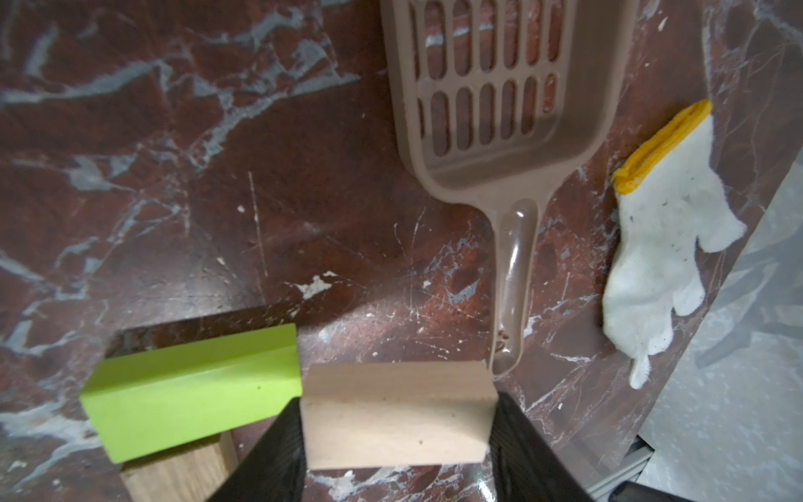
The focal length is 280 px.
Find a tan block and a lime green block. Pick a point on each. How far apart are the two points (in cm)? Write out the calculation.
Tan block: pixel (397, 416), depth: about 8.4 cm
Lime green block: pixel (191, 391), depth: about 9.3 cm
Gap across the image: about 6.8 cm
Depth gap = 9.3 - 8.4 = 0.9 cm
Distance = sqrt(gap across the image^2 + depth gap^2) = sqrt(6.8^2 + 0.9^2) = 6.9 cm
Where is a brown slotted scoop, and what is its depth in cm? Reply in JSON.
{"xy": [499, 87], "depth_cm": 11.0}
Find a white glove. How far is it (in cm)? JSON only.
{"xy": [665, 244], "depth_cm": 18.6}
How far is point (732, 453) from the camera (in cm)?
35.1
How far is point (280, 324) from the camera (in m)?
0.113
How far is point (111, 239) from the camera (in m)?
0.082
